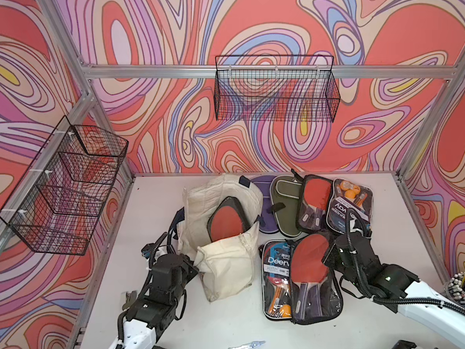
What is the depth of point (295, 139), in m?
1.14
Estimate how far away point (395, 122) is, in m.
1.08
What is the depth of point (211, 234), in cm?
102.0
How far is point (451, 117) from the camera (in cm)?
97.5
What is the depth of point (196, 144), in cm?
115.4
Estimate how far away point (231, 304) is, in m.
0.88
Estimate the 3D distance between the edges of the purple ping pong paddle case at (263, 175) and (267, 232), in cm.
26.8
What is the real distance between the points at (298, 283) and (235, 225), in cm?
27.2
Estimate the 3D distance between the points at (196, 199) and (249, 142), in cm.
36.1
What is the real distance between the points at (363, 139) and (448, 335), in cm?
81.6
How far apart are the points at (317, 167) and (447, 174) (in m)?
0.47
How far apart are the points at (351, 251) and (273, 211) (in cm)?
49.2
